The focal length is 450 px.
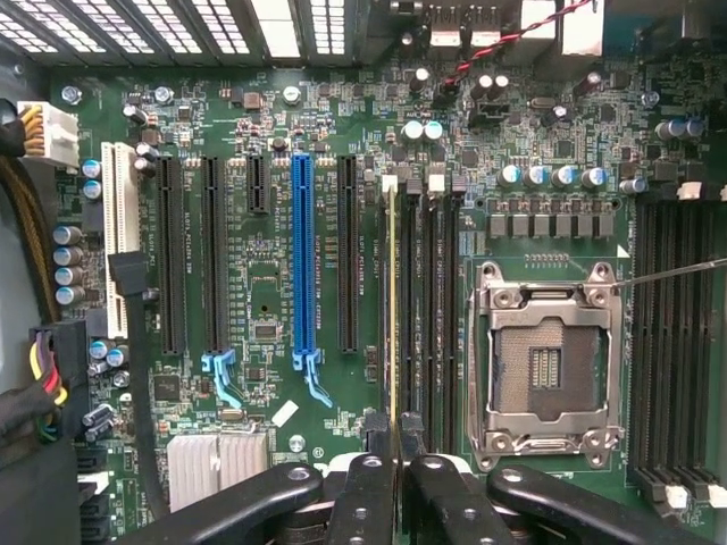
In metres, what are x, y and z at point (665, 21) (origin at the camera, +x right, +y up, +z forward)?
(0.135, 0.115, 0.198)

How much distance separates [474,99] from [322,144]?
7.5 centimetres

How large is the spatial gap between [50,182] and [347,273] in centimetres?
14.2

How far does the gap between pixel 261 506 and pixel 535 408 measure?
0.542ft

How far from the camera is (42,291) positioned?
20.1 cm

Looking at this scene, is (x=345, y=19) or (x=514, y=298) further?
(x=514, y=298)

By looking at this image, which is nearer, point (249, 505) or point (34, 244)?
point (249, 505)

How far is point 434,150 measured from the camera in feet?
0.690

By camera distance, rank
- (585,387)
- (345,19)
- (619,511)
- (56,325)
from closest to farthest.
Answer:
(619,511) < (345,19) < (56,325) < (585,387)

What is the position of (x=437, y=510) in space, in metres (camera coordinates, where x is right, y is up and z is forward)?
(0.015, -0.045, 0.087)

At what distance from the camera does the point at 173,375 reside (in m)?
0.212

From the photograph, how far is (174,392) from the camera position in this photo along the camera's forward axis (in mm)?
212

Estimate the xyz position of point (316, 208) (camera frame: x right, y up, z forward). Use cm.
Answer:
(-2.2, 3.3, 21.0)

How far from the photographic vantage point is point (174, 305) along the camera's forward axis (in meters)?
0.205

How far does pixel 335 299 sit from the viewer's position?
21.3 cm

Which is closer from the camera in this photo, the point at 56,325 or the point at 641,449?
the point at 56,325

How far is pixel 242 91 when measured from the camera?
20.6cm

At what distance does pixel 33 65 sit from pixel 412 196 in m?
0.179

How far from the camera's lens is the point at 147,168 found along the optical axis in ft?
0.650

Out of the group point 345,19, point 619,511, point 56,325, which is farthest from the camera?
point 56,325

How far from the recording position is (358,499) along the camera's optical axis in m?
0.092

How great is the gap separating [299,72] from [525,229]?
128 mm

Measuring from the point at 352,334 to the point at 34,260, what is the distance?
0.146 meters
